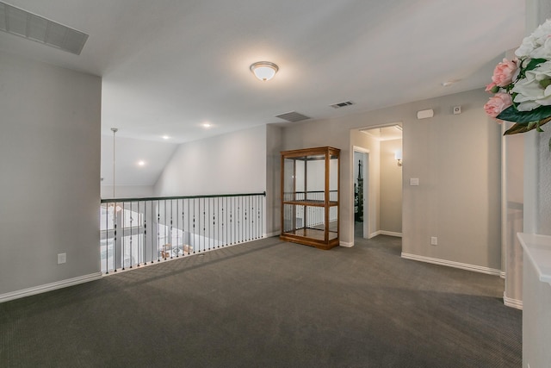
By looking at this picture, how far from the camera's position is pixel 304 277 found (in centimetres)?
304

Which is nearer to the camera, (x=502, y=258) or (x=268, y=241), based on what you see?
(x=502, y=258)

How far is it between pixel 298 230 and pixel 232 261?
204cm

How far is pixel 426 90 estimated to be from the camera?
133 inches

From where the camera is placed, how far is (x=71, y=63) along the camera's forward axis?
2666mm

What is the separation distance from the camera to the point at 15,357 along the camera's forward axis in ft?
5.36

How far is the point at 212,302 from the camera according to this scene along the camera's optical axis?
7.92 ft

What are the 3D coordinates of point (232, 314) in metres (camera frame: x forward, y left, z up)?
(2.18, 0.42, -1.25)

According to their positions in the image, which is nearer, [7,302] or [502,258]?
[7,302]

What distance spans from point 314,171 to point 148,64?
11.4ft

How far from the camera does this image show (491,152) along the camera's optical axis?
322cm

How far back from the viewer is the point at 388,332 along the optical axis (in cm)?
193

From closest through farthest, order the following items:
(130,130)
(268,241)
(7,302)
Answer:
(7,302) → (268,241) → (130,130)

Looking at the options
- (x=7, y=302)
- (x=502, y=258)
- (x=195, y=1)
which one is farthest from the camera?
(x=502, y=258)

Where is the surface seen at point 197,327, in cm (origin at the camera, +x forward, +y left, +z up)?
(200, 68, -125)

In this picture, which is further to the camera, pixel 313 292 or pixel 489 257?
pixel 489 257

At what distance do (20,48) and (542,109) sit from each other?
13.4ft

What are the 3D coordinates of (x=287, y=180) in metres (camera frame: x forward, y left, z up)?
(5.22, -0.27, 0.08)

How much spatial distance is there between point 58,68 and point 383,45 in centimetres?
373

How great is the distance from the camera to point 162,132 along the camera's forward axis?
6281 millimetres

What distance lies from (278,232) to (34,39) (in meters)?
4.85

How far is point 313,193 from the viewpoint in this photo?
5.05 metres

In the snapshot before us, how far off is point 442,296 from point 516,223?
3.49 feet
